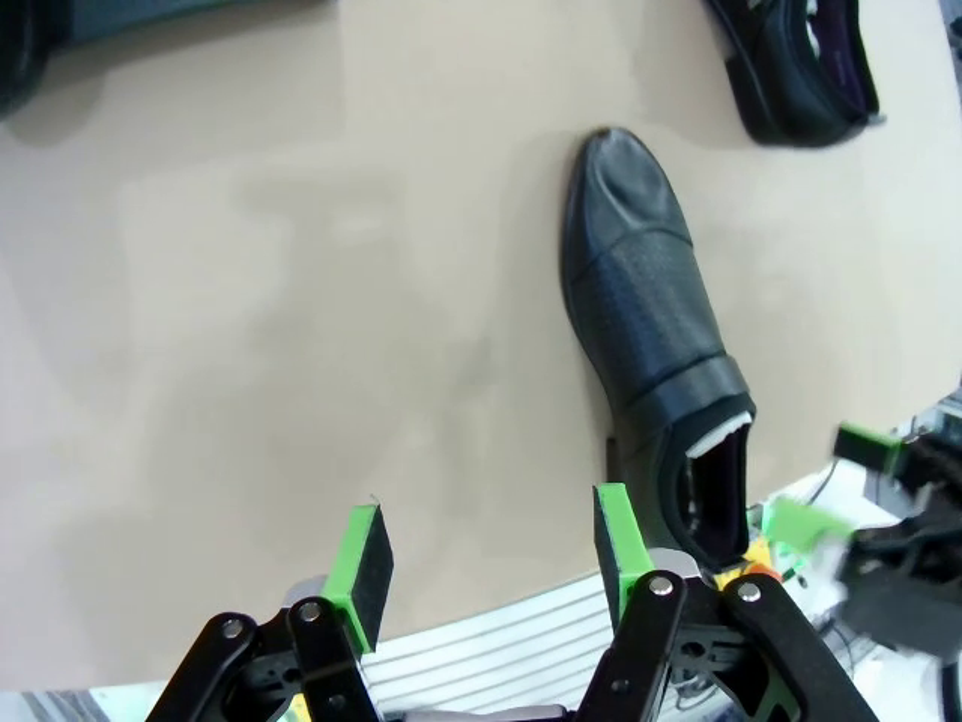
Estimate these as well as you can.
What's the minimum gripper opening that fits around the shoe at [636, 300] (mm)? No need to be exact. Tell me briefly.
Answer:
Roughly 74 mm.
